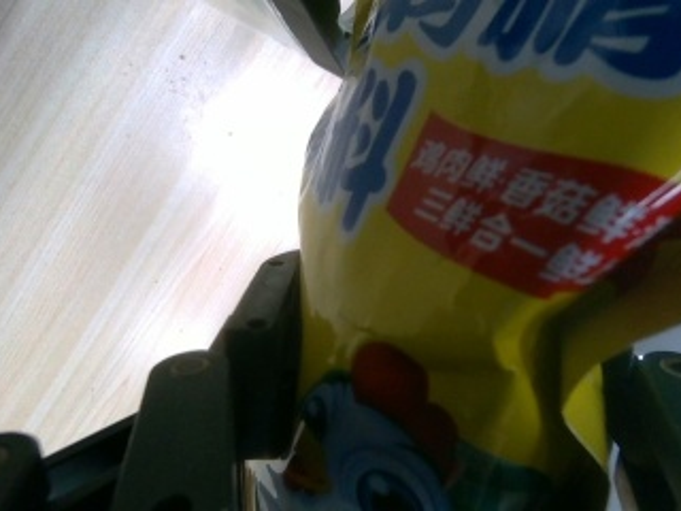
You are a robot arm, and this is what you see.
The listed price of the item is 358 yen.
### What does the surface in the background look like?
Pale, light wood grain

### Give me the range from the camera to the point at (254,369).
around 76 mm

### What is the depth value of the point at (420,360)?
around 63 mm

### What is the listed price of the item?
358 yen

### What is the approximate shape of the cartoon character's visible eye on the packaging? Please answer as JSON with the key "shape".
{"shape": "round"}

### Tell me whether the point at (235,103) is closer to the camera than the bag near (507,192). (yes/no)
no

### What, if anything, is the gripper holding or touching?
A yellow plastic packet

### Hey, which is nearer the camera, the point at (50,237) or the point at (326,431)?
the point at (326,431)

